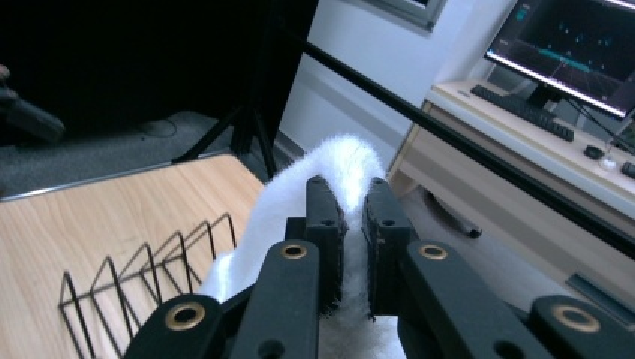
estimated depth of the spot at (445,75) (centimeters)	133.4
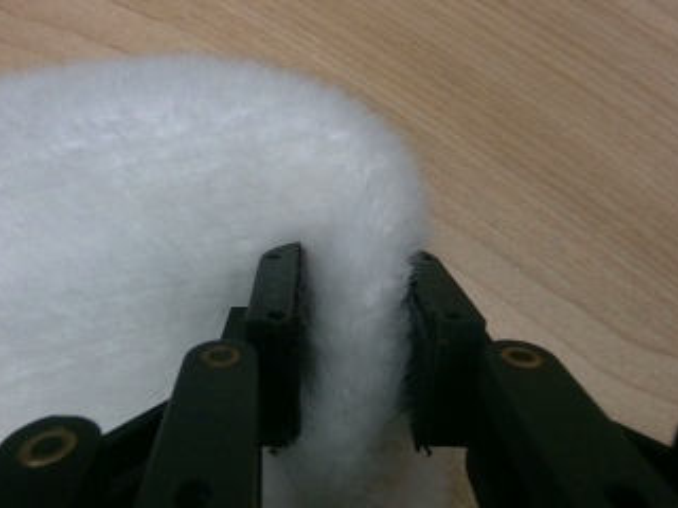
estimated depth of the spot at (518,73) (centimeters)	12.8
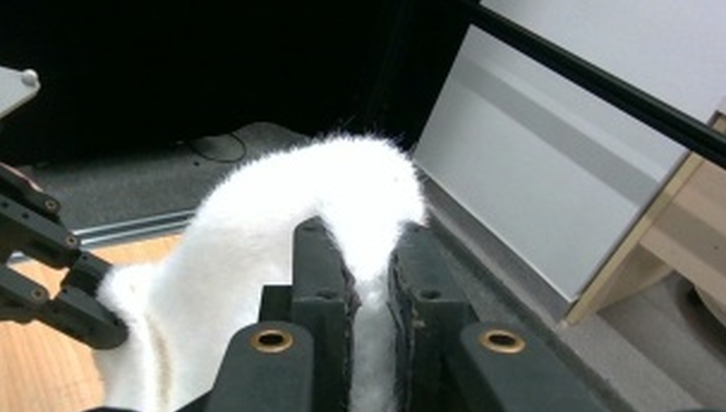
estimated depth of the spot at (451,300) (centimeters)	7.9
